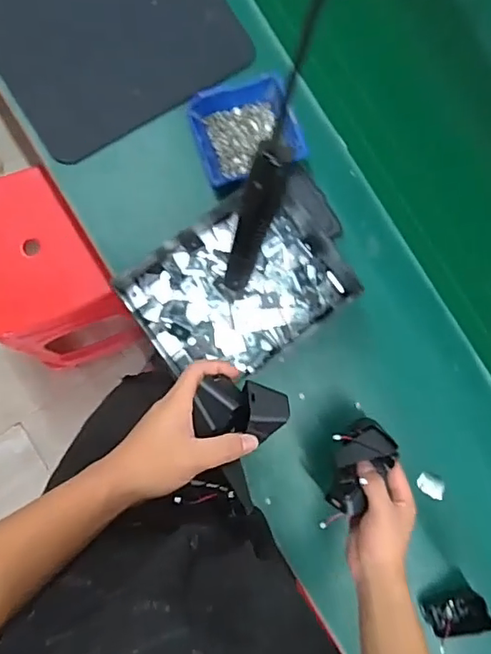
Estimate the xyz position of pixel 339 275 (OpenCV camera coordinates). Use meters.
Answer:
(0.117, -0.065, 0.662)

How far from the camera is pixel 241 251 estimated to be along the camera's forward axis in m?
0.58

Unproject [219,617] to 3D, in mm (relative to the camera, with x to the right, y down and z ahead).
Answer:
(-15, 170, 323)

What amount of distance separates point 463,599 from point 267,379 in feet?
1.19

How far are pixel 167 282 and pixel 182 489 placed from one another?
283 millimetres

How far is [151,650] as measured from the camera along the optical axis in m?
0.26

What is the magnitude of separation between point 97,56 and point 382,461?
0.61 meters

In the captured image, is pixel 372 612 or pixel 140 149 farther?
pixel 140 149

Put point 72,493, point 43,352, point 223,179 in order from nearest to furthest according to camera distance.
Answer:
point 72,493 < point 223,179 < point 43,352

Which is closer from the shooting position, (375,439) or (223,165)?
(375,439)

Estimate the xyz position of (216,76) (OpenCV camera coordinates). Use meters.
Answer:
(-0.038, -0.324, 0.681)

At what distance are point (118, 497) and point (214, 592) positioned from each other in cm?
11.2

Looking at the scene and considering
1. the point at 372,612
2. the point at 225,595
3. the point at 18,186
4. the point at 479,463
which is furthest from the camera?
the point at 18,186

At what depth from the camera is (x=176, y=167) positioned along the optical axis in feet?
2.25

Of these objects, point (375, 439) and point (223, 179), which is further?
point (223, 179)

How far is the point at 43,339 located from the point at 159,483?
28.06 inches

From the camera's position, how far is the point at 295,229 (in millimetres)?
676

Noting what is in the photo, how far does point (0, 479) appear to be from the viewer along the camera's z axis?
4.530 ft

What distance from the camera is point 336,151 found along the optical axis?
2.282 feet

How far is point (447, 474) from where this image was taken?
74.6 cm

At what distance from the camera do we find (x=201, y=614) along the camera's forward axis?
31.7 centimetres

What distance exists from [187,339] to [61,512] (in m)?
0.30

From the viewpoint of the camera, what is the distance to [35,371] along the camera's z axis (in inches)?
54.80
